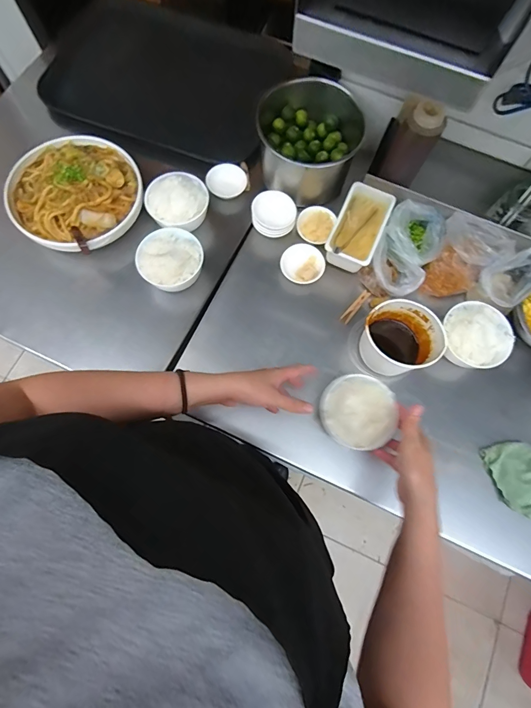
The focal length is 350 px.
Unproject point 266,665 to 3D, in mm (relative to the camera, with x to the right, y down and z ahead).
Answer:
(0, 151, 171)

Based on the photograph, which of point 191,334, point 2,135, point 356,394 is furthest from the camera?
point 2,135

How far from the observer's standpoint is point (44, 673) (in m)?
0.143

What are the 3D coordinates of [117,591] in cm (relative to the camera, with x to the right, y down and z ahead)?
(-7.2, 11.6, 17.4)

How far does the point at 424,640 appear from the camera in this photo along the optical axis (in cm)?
33.9

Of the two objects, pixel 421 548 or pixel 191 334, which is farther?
pixel 191 334

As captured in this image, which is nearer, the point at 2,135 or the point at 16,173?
the point at 16,173

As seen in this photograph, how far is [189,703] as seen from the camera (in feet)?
0.498

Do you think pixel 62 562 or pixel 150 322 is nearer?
pixel 62 562

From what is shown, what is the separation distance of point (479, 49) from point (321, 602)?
0.439 metres

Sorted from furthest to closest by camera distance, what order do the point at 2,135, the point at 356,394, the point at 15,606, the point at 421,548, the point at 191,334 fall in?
the point at 2,135, the point at 191,334, the point at 356,394, the point at 421,548, the point at 15,606

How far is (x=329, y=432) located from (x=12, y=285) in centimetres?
57.9

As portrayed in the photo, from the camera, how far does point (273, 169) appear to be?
0.625 meters

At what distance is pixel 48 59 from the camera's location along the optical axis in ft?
2.455

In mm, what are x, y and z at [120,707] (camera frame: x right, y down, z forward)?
(-59, 145, 145)

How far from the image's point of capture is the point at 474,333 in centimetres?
52.9

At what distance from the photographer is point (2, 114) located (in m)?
0.729

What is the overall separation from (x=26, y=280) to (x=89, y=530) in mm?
572

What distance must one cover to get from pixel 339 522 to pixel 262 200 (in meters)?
1.150

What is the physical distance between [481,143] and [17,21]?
1270 millimetres

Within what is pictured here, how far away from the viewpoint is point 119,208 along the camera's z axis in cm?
60.5

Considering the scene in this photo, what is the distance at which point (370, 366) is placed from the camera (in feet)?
1.885

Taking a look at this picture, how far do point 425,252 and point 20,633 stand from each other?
65.3cm
